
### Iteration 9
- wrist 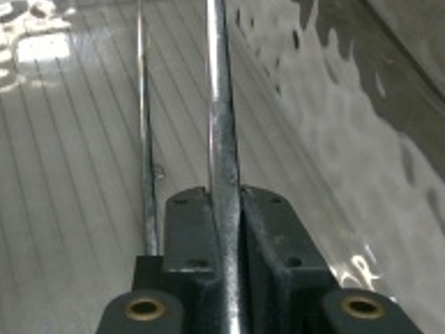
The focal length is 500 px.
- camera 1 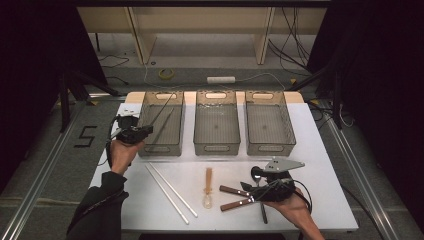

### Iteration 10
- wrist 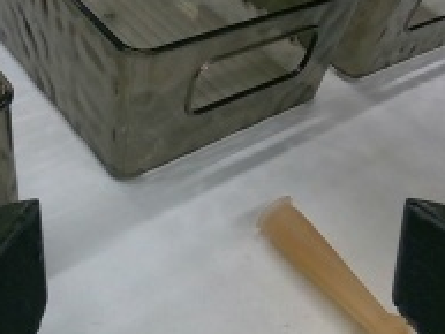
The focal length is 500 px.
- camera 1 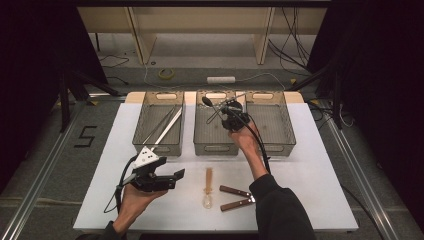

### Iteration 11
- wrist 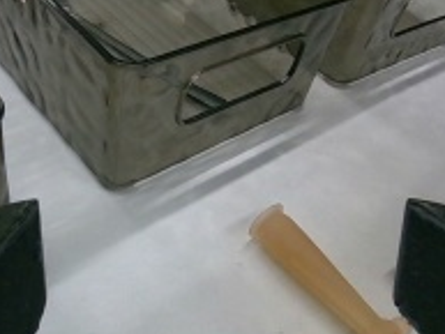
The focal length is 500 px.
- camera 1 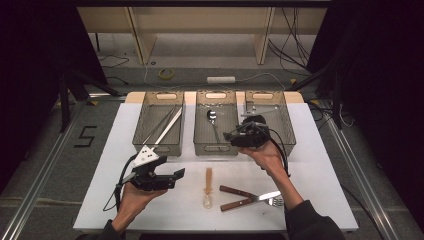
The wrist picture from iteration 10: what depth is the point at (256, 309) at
around 213 millimetres
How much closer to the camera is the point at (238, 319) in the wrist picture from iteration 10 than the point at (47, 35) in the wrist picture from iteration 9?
44 millimetres
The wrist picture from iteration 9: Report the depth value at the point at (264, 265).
around 84 millimetres
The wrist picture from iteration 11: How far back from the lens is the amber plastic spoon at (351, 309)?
around 212 millimetres
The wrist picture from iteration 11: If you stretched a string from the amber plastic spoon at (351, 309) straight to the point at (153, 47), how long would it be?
around 212 millimetres
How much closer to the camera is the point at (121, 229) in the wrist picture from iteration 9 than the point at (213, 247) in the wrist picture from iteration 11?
38 millimetres
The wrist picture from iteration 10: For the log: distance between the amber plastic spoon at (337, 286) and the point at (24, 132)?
around 172 millimetres
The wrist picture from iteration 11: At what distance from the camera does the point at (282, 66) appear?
around 334 millimetres
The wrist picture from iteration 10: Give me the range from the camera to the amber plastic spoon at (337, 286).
around 215 millimetres
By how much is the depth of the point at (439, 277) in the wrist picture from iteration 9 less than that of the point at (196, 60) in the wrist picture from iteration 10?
34 millimetres
